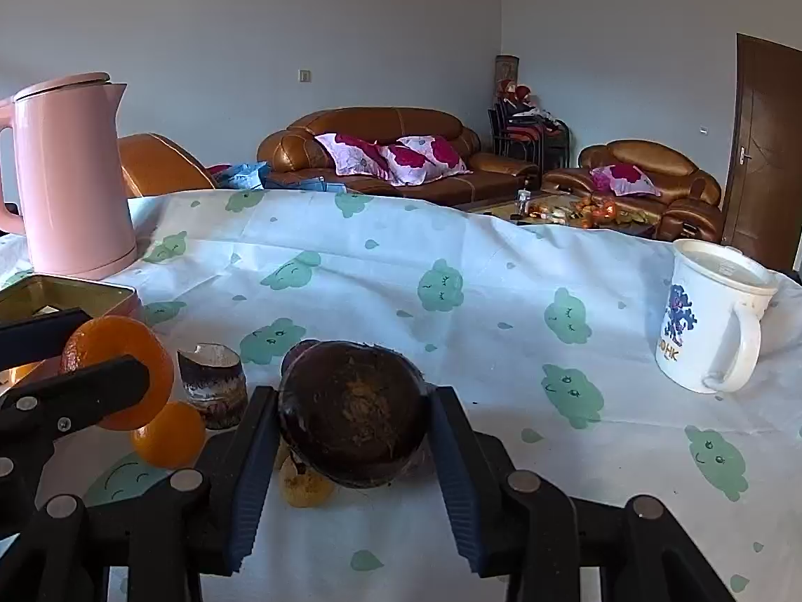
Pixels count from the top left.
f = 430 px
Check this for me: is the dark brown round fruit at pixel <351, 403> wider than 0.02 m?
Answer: yes
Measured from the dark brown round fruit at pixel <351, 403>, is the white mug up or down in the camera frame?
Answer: up
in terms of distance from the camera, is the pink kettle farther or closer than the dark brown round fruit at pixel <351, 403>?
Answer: farther
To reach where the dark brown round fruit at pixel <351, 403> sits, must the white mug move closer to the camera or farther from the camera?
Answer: closer
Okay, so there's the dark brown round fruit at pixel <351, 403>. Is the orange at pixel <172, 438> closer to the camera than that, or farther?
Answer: farther
